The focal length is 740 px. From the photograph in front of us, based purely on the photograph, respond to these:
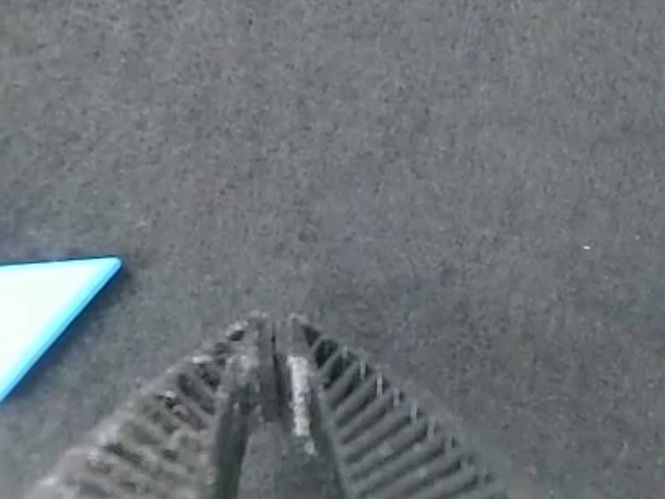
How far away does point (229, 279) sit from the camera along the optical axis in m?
0.144

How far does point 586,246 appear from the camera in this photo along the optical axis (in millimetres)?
154

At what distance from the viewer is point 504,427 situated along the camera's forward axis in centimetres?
14.9

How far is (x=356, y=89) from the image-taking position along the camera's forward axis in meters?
0.151

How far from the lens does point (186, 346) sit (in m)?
0.141

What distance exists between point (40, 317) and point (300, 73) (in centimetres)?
6.7

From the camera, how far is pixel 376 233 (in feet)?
0.487

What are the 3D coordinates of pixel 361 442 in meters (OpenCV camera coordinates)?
(0.004, 0.026, 0.099)

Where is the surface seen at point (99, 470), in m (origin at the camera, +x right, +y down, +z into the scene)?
(-0.029, 0.027, 0.093)

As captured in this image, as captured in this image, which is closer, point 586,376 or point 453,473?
point 453,473

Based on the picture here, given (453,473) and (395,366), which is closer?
(453,473)

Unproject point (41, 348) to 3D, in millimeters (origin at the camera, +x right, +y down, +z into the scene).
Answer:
(-51, 17, 133)

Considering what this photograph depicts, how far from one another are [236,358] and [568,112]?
0.089 meters

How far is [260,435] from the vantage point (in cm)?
14.0

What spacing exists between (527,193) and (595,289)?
0.025 meters

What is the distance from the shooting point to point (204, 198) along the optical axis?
0.145 m

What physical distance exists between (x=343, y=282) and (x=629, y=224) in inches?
2.48

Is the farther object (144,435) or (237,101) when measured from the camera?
(237,101)

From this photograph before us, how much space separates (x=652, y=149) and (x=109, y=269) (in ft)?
0.376

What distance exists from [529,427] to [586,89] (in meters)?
0.072

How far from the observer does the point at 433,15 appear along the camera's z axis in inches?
6.07
